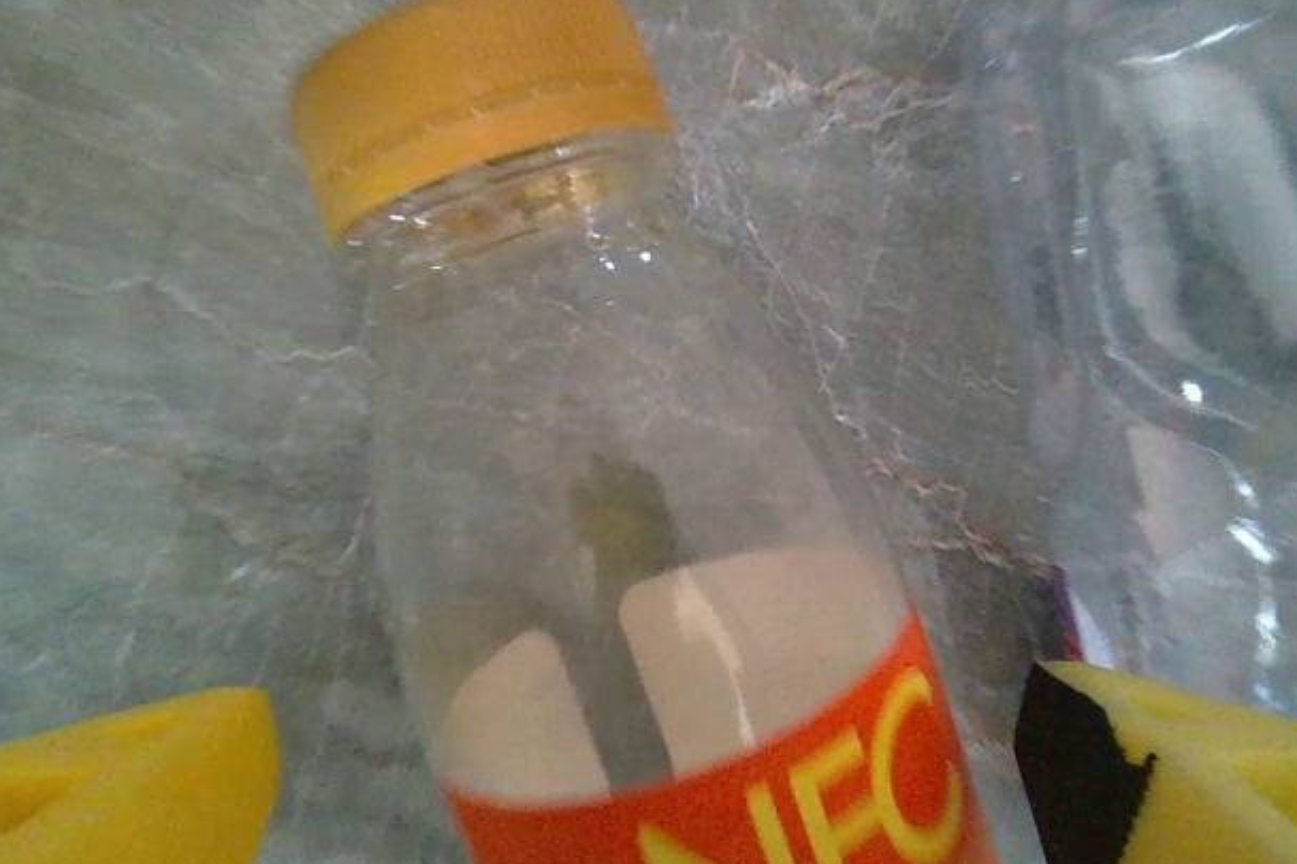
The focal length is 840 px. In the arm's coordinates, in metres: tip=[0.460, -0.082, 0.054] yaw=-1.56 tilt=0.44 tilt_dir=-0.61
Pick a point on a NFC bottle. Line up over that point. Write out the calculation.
NFC bottle: at (666, 589)
Spot straight below the gripper: (644, 709)
Gap right in the picture ≈ -0.002 m
Gap up in the picture ≈ 0.019 m
Picture right, in the arm's axes = (cos(yaw), sin(yaw)) = (cos(-1.56), sin(-1.56)) = (0.011, -1.000)
Picture up, in the arm's axes = (-sin(yaw), cos(yaw)) = (1.000, 0.011)
Move = gap right * picture right + gap up * picture up = -0.002 * (0.011, -1.000) + 0.019 * (1.000, 0.011) = (0.019, 0.002) m
Target = tip + move = (0.460, -0.082) + (0.019, 0.002) = (0.479, -0.080) m
Distance to move = sqrt(0.019^2 + 0.002^2) = 0.019 m
Lined up to begin with (within 0.02 m)? 0.019 < 0.02, so yes
